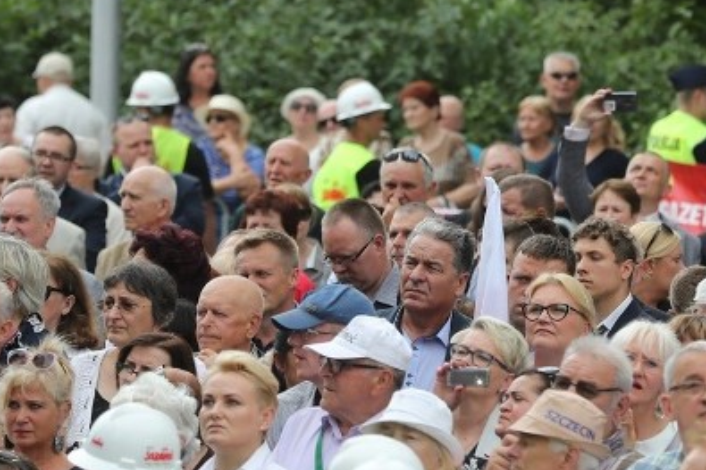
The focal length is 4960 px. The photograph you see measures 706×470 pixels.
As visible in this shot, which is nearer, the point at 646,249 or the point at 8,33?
the point at 646,249

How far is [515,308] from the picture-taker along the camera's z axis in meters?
20.4

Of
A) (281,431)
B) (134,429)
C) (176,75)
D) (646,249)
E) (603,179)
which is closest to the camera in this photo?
(134,429)

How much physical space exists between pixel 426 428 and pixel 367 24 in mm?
25233

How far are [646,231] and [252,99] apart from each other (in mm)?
17020

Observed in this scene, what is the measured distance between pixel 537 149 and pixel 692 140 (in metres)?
0.94

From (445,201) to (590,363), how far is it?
1114 cm

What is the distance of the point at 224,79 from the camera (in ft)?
128

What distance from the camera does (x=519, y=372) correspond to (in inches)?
655

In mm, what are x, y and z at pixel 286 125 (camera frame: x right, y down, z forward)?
(-513, -846, 38474)

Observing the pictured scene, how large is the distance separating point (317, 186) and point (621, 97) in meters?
2.78

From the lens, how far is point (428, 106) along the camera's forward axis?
2930cm

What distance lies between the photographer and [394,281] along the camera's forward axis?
69.2 ft

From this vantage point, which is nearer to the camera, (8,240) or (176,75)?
(8,240)

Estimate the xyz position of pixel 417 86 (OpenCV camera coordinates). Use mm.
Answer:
(382, -880, 29385)

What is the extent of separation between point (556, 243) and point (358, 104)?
32.2 feet

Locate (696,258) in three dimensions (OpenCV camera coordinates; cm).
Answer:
(170, 12, 2446)

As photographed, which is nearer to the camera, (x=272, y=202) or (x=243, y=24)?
(x=272, y=202)

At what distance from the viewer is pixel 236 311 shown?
60.8 feet

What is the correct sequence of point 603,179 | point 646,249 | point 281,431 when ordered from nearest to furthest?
point 281,431
point 646,249
point 603,179

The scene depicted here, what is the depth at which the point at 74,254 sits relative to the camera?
24.0 meters

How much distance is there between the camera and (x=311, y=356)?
698 inches

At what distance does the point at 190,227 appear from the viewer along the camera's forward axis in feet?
88.8
